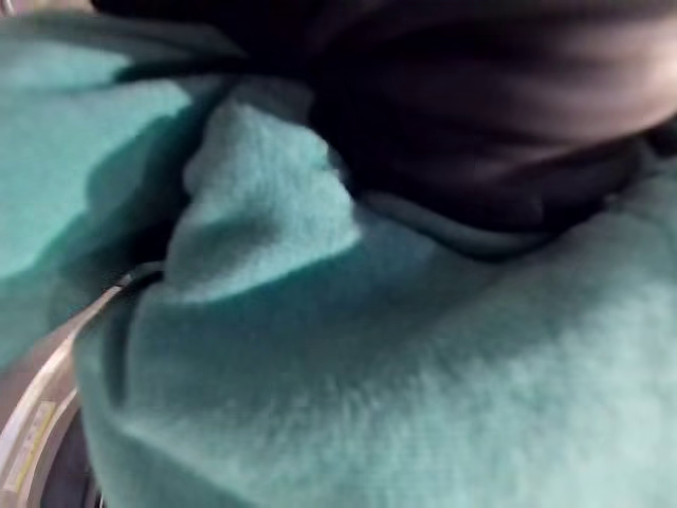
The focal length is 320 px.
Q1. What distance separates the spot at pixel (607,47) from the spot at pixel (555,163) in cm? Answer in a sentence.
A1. Taking depth into account, the spot at pixel (607,47) and the spot at pixel (555,163) are 2 cm apart.

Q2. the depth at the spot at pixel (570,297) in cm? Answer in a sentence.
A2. From the lens, the spot at pixel (570,297) is about 5 cm away.

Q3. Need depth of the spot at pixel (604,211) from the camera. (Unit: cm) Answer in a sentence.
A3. The camera sees the spot at pixel (604,211) at a depth of 6 cm.

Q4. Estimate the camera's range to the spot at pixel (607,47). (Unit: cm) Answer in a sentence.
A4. The distance between the camera and the spot at pixel (607,47) comes out to 4 cm.

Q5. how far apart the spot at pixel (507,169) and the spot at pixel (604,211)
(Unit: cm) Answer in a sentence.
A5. Taking depth into account, the spot at pixel (507,169) and the spot at pixel (604,211) are 2 cm apart.

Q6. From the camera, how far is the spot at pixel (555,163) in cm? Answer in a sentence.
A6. The spot at pixel (555,163) has a depth from the camera of 6 cm.

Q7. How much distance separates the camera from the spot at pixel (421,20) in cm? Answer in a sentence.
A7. In camera coordinates, the spot at pixel (421,20) has a depth of 5 cm.

